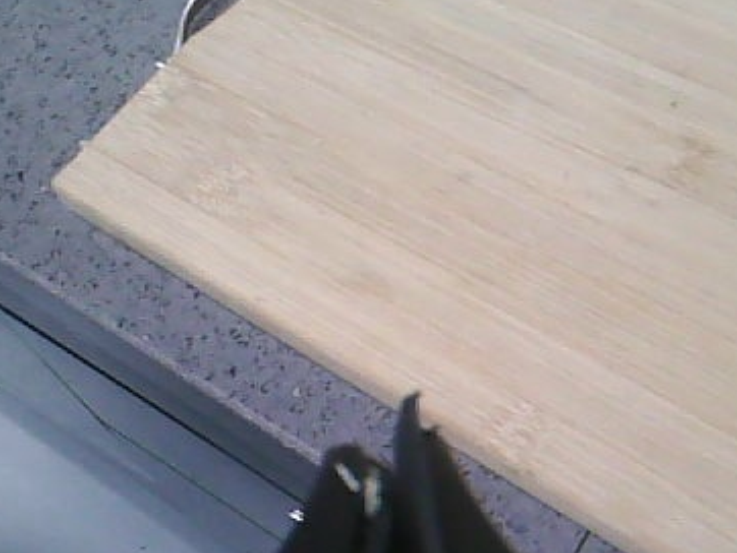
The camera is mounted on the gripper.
When the spot at (x=636, y=464) and the spot at (x=558, y=127) are compared by distance to the camera, the closer is the spot at (x=636, y=464).
Along the camera's viewing axis, the spot at (x=471, y=289) is 0.320 m out.
The Euclidean distance from the spot at (x=636, y=464) to the spot at (x=259, y=348) measures 0.125 m.
The spot at (x=505, y=391) appears at a camera distance of 0.303 m.
Along the camera's viewing axis, the spot at (x=43, y=261) is 0.360 m out.
Relative to the camera, the spot at (x=259, y=348) sits at a depth of 0.334 m.
The spot at (x=558, y=127) and the spot at (x=43, y=261) are 0.188 m apart.
